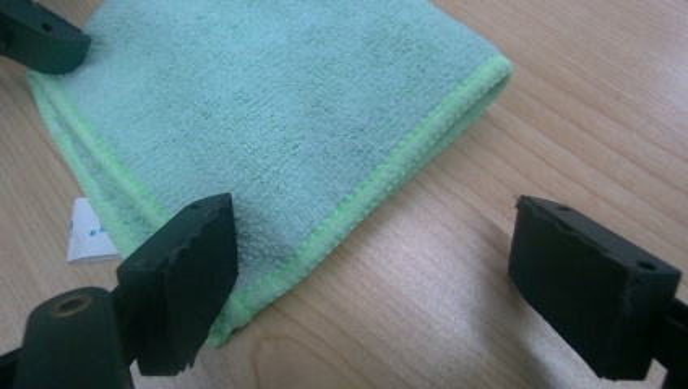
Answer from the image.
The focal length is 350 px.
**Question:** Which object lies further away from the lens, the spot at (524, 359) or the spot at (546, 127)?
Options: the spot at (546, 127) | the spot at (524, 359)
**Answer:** the spot at (546, 127)

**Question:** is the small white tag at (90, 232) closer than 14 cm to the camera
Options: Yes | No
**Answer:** Yes

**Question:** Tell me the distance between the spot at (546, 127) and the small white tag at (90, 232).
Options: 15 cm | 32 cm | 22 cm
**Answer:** 15 cm

